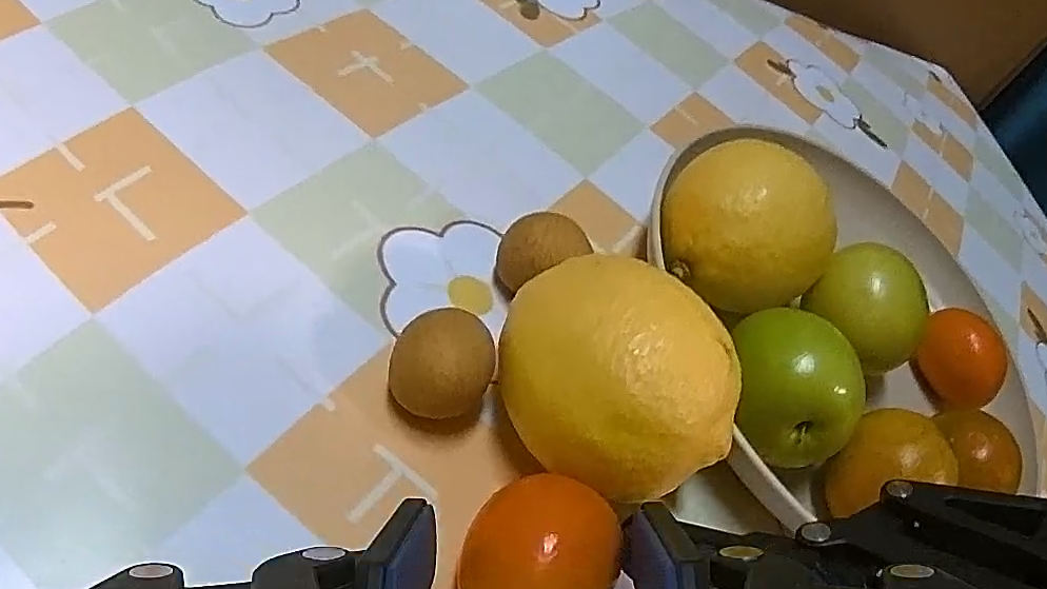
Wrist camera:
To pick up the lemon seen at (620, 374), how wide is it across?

Approximately 5.3 cm.

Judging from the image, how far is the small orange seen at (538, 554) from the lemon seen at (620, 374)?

Approximately 4.2 cm.

